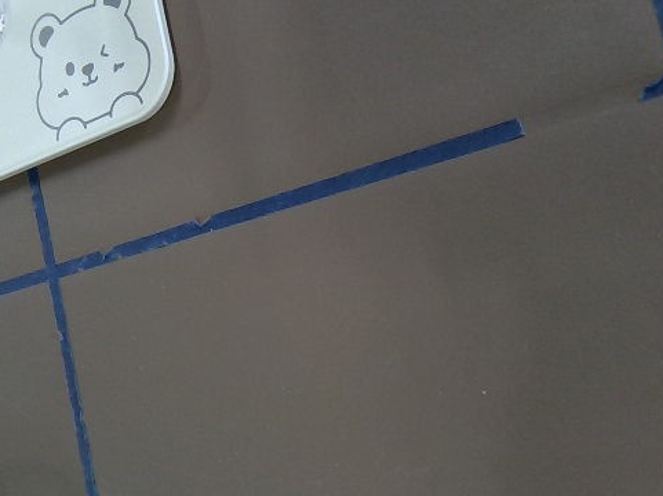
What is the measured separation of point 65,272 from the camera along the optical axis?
0.436m

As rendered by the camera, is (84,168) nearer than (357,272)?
No

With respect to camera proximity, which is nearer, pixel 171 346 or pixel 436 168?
pixel 436 168

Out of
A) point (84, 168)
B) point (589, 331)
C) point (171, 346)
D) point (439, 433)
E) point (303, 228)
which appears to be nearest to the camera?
point (589, 331)

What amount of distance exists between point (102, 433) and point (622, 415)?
31.7 centimetres

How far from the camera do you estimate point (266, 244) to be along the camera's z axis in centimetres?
37.3

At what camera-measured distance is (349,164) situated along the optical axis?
35.2 cm

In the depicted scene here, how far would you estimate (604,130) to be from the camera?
30.3 centimetres

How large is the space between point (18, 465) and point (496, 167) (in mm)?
393

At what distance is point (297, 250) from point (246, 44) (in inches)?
4.98

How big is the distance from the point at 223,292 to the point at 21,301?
0.572ft

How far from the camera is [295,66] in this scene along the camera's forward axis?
0.364m

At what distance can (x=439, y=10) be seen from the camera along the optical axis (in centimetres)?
33.2

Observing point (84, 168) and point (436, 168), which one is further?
point (84, 168)

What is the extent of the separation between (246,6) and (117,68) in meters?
0.099

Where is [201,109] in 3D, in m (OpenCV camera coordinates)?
(-0.080, -0.085, 0.389)

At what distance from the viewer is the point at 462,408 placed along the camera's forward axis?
329mm

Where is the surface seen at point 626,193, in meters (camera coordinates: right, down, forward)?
(0.134, -0.025, 0.299)

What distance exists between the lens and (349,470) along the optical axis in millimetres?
353

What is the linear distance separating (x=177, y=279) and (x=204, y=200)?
0.053m

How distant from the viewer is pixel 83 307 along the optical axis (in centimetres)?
42.9

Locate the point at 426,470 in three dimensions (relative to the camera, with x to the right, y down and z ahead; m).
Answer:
(0.050, 0.116, 0.336)

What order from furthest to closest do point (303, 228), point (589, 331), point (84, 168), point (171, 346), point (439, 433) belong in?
point (84, 168), point (171, 346), point (303, 228), point (439, 433), point (589, 331)
